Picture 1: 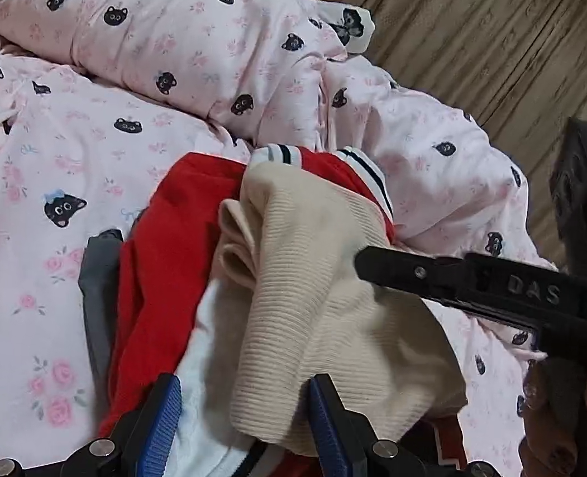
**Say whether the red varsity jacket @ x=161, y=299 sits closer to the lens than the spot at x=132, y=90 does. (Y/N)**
Y

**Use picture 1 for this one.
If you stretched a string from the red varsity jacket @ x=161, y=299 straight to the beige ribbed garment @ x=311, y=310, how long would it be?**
0.06 m

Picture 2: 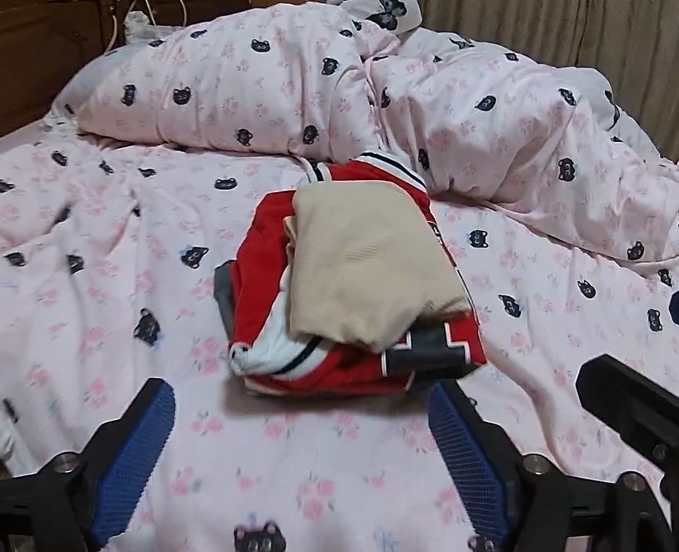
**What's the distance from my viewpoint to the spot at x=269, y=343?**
0.23 m

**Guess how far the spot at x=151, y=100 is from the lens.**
0.51 m

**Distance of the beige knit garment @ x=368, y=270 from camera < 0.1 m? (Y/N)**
N

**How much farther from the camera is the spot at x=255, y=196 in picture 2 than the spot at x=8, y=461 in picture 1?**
0.44 m

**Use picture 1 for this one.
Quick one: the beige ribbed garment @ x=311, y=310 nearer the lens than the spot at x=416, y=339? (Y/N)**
Y

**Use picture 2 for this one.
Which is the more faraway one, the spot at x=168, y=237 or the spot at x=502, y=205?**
the spot at x=502, y=205

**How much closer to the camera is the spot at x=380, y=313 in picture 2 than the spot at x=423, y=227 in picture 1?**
0.20 m

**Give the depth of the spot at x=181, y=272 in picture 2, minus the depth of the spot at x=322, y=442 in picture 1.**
0.27 m

